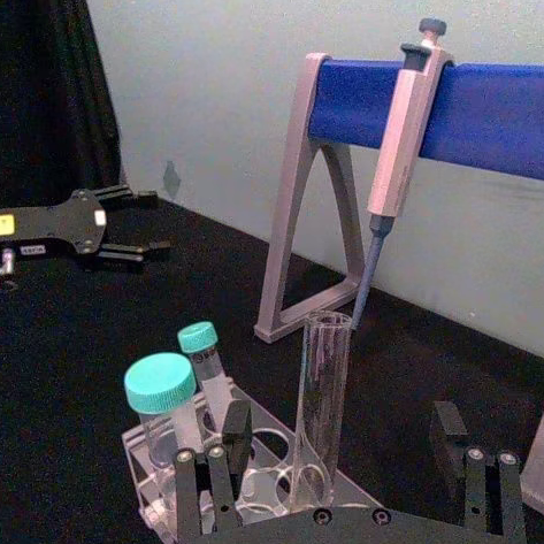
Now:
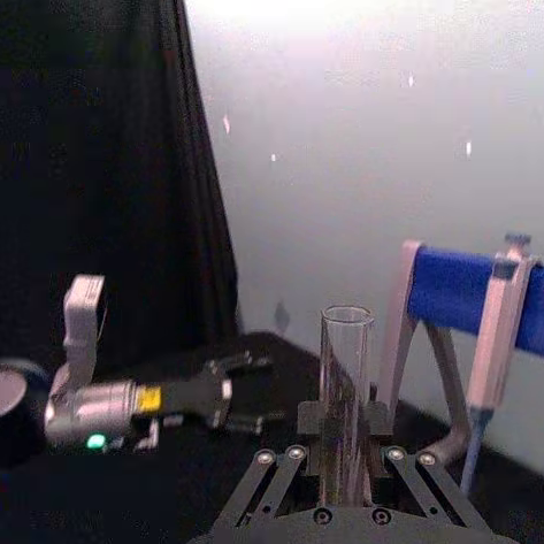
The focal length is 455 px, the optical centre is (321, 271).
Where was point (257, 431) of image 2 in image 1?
[137, 259]
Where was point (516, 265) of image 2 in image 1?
[429, 54]
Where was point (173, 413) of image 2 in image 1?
[32, 240]
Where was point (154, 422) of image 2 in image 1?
[8, 251]
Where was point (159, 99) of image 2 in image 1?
out of view
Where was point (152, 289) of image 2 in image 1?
[10, 144]
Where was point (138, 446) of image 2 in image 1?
out of view
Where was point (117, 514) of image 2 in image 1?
out of view
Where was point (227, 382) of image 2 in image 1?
[100, 212]
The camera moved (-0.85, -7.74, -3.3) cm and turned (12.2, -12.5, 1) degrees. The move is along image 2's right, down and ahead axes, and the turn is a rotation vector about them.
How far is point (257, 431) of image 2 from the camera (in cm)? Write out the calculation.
In image 1: (137, 259)
Lens distortion: small
Without the rotation = (137, 259) rotated by (-12.2, 12.5, -1) degrees = (244, 357)
Disparity in y = 357 - 431 = -74 px
Pixels from centre = 357 - 271 = 86 px
Depth = (focal length × move down - pixels from centre × move ahead) / disparity = (455 × (-7.74) - 86 × (-3.3)) / (-74) = (-3521.7 - (-283.8)) / (-74) = -3237.9 / (-74) = 43.8 cm
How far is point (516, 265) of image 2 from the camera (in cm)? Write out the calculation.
In image 1: (429, 54)
Lens distortion: small
Without the rotation = (429, 54) rotated by (-12.2, 12.5, -1) degrees = (525, 150)
Disparity in y = 150 - 265 = -115 px
Pixels from centre = 150 - 271 = -121 px
Depth = (focal length × move down - pixels from centre × move ahead) / disparity = (455 × (-7.74) - (-121) × (-3.3)) / (-115) = (-3521.7 - 399.3) / (-115) = -3921 / (-115) = 34.1 cm
